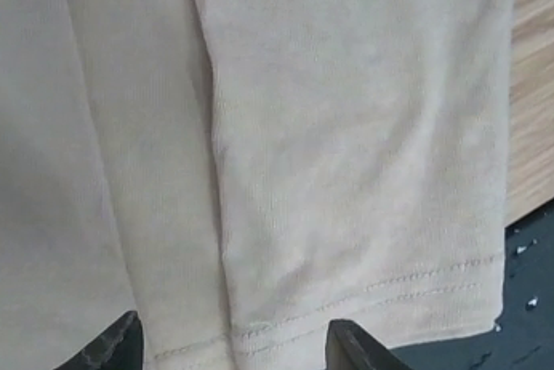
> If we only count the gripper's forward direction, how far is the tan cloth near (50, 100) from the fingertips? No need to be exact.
about 4 centimetres
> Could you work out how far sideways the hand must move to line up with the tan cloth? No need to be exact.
4 centimetres left
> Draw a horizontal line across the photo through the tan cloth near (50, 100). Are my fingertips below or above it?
below
